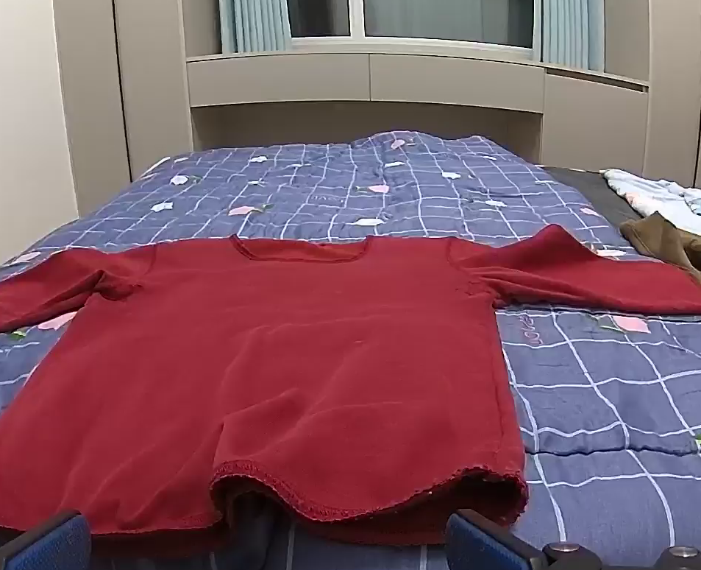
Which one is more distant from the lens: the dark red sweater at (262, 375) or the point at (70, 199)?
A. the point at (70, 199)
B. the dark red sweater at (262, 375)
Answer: A
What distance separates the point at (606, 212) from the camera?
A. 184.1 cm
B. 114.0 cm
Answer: B
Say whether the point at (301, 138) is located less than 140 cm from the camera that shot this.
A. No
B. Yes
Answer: A
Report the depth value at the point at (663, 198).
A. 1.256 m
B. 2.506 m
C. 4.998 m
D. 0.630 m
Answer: A
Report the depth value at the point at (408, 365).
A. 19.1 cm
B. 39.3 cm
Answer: B
